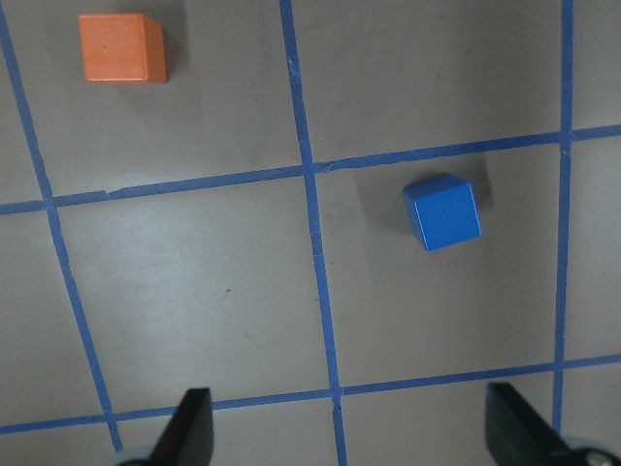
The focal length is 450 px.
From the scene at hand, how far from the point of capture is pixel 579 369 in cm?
47.6

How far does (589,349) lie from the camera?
0.470 metres

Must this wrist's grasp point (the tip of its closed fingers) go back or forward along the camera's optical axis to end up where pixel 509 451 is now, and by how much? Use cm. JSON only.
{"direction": "back", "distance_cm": 3.3}

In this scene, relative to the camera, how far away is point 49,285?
445 millimetres

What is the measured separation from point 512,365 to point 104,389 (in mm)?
432

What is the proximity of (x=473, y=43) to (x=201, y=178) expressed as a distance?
0.269m

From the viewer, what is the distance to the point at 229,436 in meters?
0.495

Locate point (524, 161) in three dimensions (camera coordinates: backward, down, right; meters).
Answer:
(-0.417, -0.066, 0.196)

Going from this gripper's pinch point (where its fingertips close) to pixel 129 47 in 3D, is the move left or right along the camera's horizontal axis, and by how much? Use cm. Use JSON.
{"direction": "left", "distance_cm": 15.1}

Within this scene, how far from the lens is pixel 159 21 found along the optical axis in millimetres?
382

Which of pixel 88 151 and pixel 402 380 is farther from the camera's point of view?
pixel 402 380

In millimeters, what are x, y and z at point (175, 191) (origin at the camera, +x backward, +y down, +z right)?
(-421, -39, -128)

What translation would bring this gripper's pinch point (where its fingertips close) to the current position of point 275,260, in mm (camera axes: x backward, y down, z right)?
(-280, -31, -48)

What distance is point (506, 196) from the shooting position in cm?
42.5

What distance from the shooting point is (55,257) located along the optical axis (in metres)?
0.437

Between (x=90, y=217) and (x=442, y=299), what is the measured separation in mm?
351

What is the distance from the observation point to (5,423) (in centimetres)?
48.8

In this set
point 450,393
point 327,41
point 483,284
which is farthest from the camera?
point 450,393

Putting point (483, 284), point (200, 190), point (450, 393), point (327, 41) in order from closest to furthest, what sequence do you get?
point (327, 41) → point (200, 190) → point (483, 284) → point (450, 393)

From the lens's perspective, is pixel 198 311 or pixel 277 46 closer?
pixel 277 46

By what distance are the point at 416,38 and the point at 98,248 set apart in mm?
350

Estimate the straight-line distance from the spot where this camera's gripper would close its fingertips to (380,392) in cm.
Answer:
34.6

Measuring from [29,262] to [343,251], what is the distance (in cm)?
30.6

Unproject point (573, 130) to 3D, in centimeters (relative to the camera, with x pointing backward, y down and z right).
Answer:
(-40.9, -9.3, 23.8)

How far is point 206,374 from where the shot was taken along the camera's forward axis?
18.64 inches

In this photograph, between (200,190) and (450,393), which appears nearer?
(200,190)

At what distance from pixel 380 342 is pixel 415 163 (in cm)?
18.5
